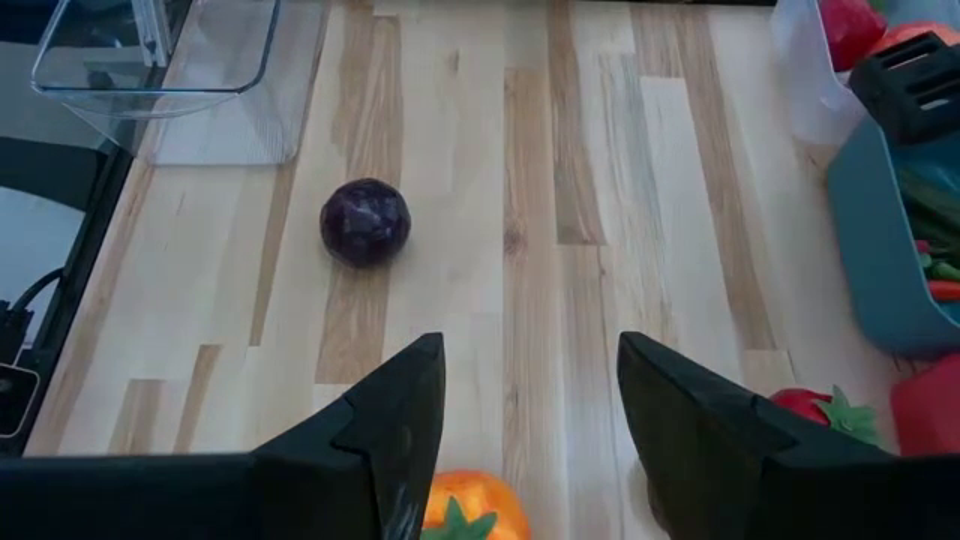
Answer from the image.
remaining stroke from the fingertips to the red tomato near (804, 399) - 0.151 m
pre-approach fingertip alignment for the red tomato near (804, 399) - right: 0.181 m, down: 0.119 m
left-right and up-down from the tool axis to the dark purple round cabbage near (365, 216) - left: 0.094 m, down: 0.027 m
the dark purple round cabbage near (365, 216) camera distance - 0.338 m
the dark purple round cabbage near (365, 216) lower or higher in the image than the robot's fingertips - higher
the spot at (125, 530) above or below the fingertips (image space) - below
